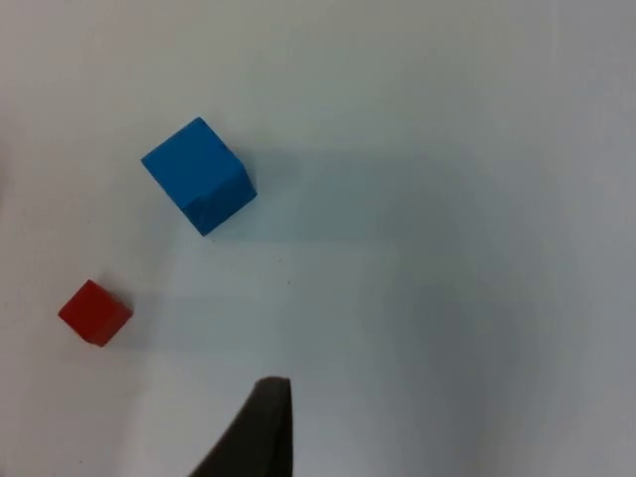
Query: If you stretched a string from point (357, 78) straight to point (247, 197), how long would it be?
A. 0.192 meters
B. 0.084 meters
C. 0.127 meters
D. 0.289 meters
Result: C.
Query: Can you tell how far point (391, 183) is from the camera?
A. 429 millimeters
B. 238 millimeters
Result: A.
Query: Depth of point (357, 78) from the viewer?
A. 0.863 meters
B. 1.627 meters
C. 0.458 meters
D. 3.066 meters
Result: C.
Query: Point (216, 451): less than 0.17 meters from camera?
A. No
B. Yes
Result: B.
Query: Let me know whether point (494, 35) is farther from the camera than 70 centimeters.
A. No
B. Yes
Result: A.
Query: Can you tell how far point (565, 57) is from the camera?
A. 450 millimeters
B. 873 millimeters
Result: A.
